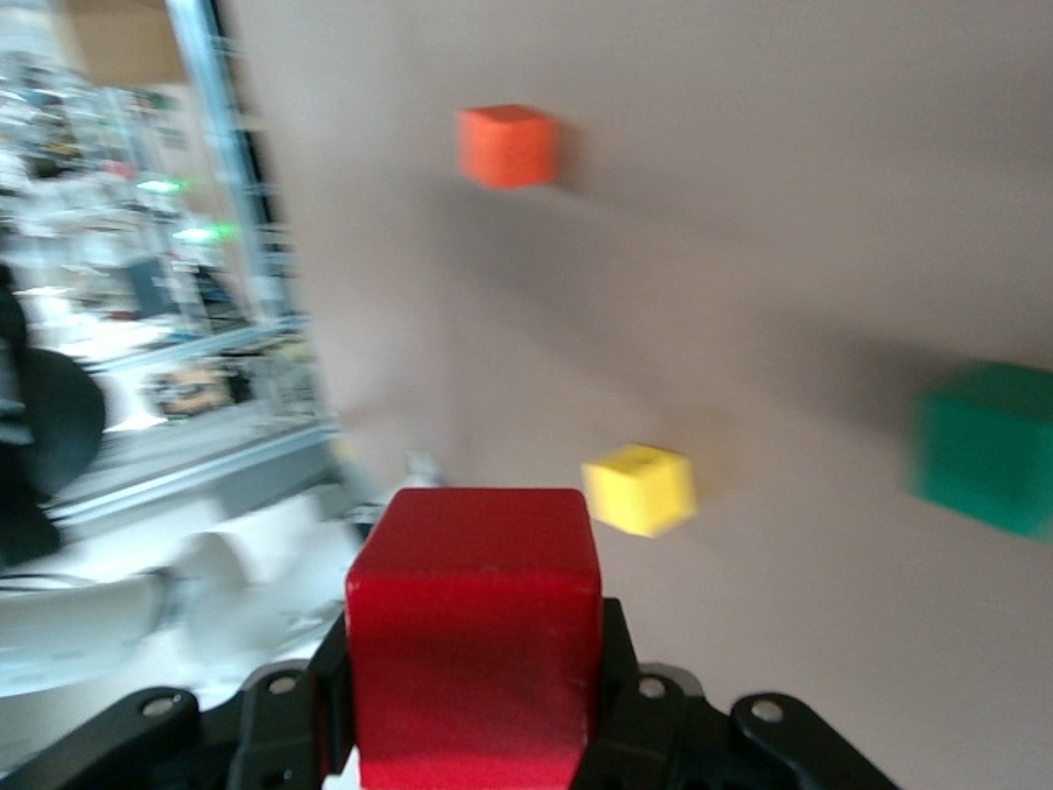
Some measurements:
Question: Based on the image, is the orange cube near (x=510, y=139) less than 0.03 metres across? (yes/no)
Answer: no

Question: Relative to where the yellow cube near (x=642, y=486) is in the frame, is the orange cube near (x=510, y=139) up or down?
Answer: up

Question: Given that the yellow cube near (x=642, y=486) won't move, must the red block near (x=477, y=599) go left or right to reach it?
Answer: right

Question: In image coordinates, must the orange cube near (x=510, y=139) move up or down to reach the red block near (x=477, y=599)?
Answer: down

